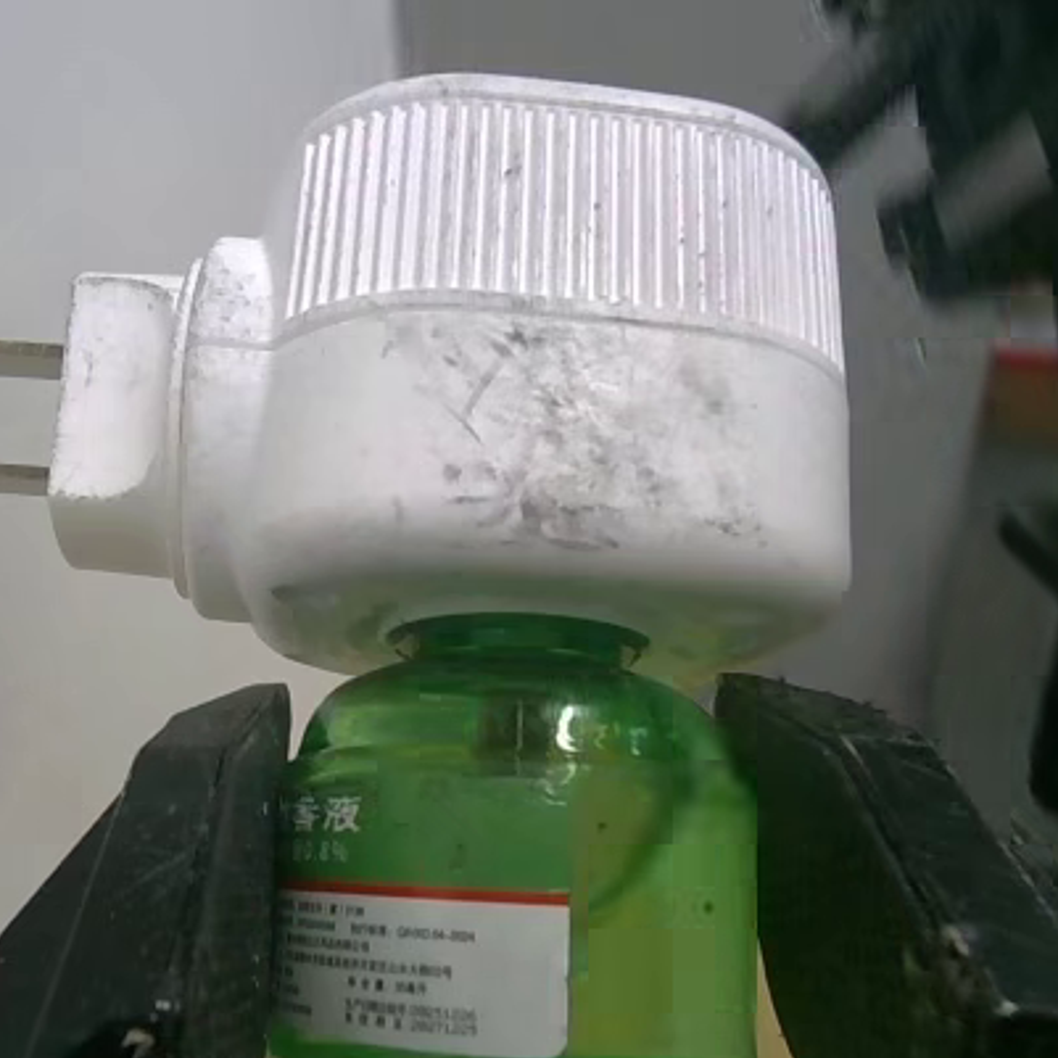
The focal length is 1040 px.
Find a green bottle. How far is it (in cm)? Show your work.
Pixel: (515, 837)
Opposite edges: (280, 855), (751, 873)
Apparent span = √((751 - 280)² + (873 - 855)²) = 471 px
Real span ≈ 3.6 cm
Depth = focal length · real span / apparent span = 1040 · 3.6 / 471 = 7.9 cm
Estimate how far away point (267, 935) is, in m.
0.077
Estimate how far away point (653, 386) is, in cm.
7.3
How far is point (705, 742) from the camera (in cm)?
8.1
